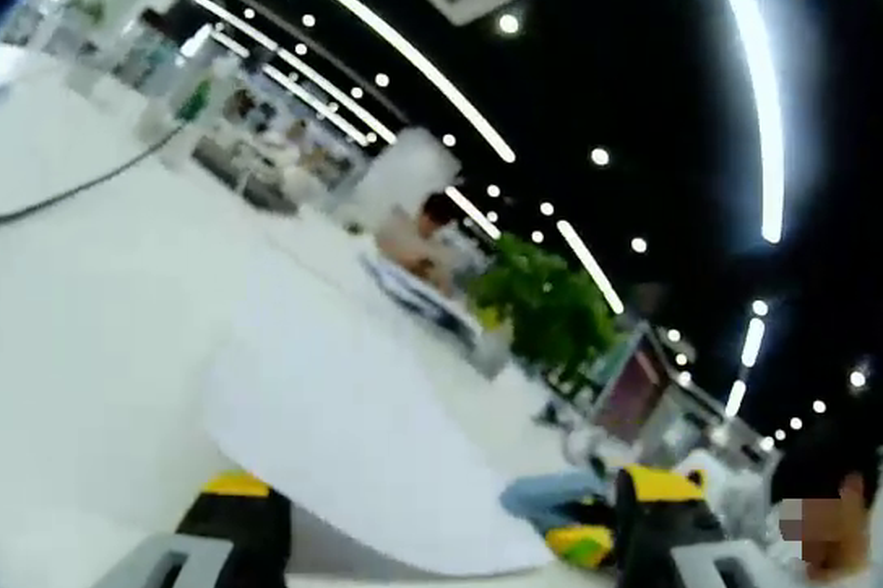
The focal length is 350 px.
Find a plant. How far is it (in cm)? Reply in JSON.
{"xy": [555, 309], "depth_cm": 59.0}
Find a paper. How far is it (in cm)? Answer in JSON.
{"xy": [322, 405], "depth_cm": 19.8}
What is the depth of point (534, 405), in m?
0.55
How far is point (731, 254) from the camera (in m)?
2.76
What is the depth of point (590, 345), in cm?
62.6
